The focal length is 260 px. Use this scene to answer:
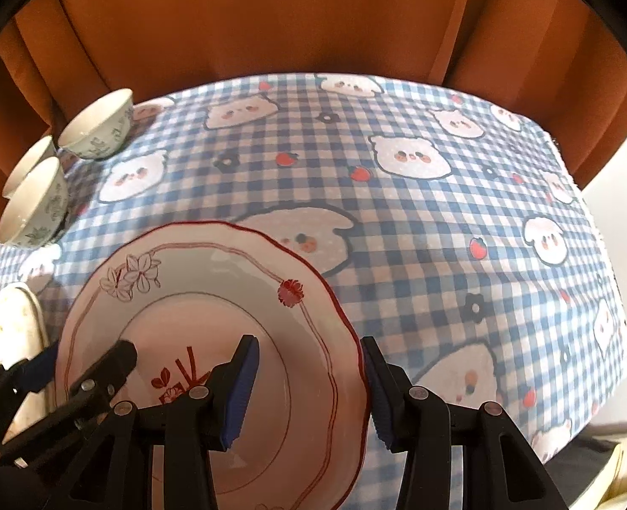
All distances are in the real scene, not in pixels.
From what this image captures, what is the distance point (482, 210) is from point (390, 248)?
14.0cm

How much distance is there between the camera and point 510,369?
0.559 feet

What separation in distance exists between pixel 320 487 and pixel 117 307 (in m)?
0.142

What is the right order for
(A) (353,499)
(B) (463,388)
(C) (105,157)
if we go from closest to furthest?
(A) (353,499) < (B) (463,388) < (C) (105,157)

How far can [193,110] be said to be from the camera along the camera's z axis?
12.42 inches

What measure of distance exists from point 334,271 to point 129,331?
0.505 ft

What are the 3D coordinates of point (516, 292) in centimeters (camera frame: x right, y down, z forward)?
(20.8, 3.2, 20.6)

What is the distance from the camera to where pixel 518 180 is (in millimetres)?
291

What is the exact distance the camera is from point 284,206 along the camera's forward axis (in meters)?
0.233

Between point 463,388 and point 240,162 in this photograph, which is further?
point 240,162

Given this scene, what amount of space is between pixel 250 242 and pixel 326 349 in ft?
0.201

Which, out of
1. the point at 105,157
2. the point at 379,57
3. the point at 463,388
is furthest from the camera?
the point at 379,57

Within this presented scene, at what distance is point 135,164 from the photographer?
26.1 cm

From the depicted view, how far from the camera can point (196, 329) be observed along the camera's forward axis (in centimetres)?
12.5

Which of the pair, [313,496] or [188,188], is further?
[188,188]

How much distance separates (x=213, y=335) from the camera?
0.125 meters

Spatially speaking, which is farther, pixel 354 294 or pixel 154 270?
pixel 354 294

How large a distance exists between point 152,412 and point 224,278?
7.7cm

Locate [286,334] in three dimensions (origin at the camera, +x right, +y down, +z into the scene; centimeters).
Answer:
(-1.2, 3.6, 11.5)

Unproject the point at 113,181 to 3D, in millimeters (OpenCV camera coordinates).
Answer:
(-250, -100, 249)

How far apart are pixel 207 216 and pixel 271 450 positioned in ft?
0.649

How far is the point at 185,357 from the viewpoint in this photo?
11.9 cm

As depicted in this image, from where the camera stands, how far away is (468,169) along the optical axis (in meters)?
0.284
